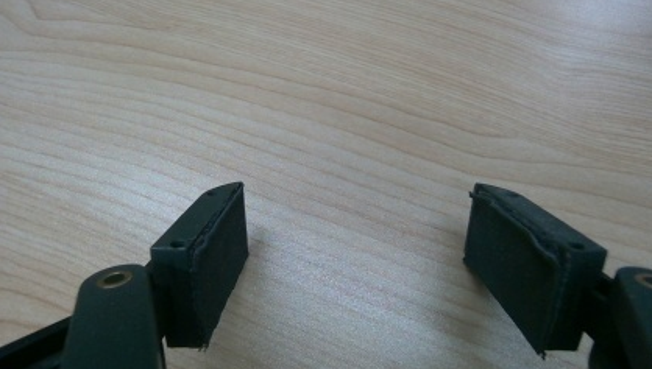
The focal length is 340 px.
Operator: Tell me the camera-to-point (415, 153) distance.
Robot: 124 millimetres
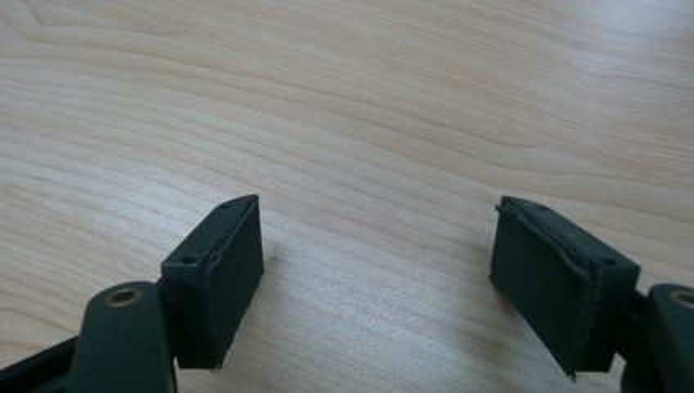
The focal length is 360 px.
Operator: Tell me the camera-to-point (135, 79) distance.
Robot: 146 millimetres
